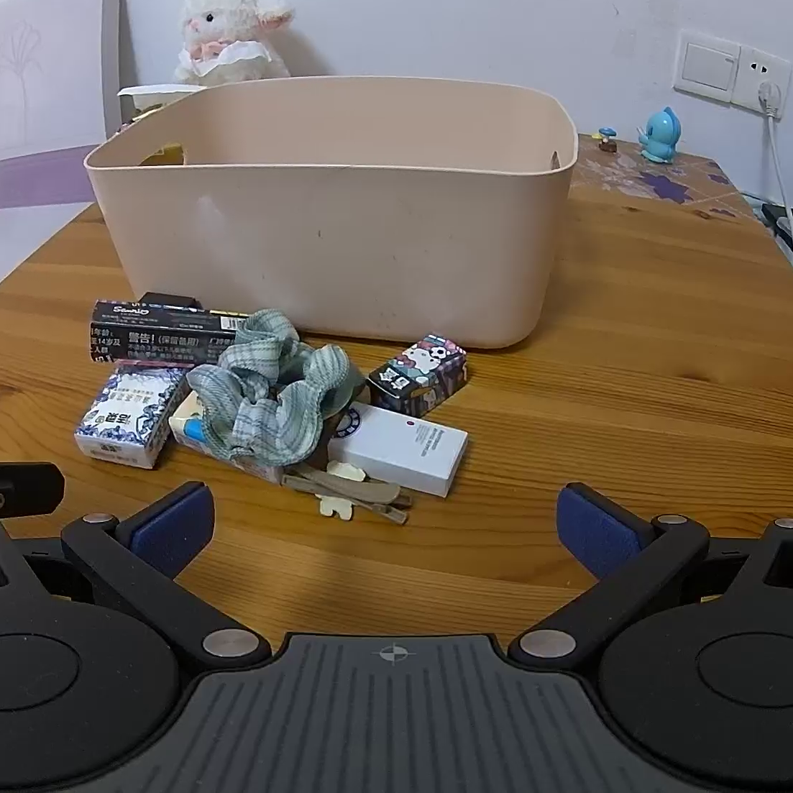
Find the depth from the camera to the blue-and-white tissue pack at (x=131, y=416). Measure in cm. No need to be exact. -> Somewhere near 25 cm.
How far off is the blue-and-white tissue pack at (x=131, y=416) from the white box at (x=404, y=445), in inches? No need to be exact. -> Straight line: 5 in.
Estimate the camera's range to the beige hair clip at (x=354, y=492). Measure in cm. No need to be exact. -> I'd say 23 cm.
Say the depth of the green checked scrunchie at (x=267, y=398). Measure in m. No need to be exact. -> Its depth is about 0.24 m.
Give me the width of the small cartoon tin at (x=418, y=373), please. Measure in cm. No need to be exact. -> About 3 cm, judging by the image.
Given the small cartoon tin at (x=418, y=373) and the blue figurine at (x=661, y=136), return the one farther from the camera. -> My answer is the blue figurine.
